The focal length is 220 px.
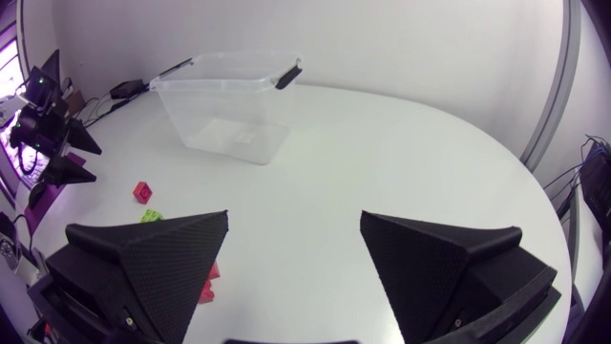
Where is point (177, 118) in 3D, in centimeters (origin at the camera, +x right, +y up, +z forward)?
(-25.5, 9.2, 40.8)

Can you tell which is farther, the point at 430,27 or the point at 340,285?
the point at 430,27

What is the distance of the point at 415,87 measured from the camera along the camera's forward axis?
610 millimetres

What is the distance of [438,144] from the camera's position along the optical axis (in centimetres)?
45.3

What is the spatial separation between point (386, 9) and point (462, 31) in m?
0.254

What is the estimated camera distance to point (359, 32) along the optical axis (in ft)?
1.829

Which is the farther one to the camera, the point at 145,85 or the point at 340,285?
the point at 145,85

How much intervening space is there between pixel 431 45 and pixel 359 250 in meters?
0.621

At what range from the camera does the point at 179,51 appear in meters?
0.761

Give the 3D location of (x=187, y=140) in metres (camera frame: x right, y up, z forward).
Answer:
(-0.251, 0.046, 0.455)

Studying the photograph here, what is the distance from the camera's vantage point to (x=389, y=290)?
72 mm

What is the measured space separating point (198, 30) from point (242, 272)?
2.781 ft

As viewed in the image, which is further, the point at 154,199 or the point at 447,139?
the point at 447,139

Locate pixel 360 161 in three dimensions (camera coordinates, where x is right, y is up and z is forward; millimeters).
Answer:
(125, -2, 415)

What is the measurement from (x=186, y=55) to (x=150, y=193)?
68.5 centimetres

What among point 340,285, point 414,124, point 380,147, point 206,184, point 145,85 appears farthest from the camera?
point 145,85

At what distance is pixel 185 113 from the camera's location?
38.4cm

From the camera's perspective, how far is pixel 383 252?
8.0 centimetres

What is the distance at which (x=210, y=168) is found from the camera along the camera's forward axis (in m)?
0.415

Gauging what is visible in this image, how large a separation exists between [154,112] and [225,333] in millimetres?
733

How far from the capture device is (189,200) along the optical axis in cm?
35.4

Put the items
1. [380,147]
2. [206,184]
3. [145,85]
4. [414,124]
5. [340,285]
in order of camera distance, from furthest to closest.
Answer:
[145,85]
[414,124]
[380,147]
[206,184]
[340,285]

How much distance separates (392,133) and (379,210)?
24.1 centimetres
